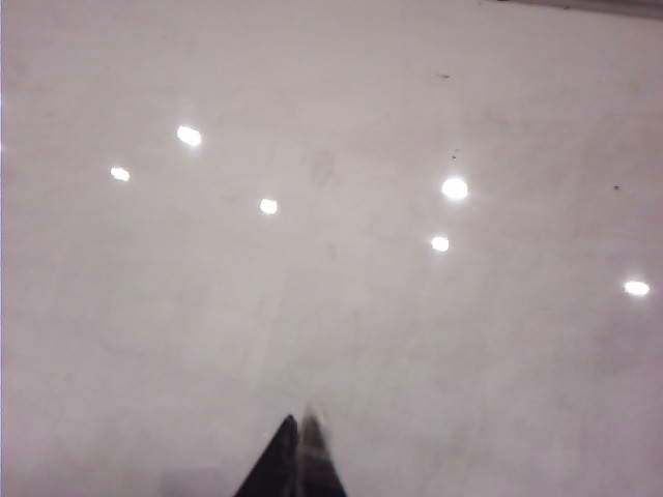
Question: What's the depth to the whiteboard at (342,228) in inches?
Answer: 15.8 inches

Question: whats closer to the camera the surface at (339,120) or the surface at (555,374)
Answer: the surface at (555,374)

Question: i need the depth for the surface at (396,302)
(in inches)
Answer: 15.1 inches

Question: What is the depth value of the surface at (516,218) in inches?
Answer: 15.1 inches

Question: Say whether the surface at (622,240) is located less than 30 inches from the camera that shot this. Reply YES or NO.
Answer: YES

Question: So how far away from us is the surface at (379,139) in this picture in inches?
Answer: 16.2 inches

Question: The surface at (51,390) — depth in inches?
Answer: 16.0 inches

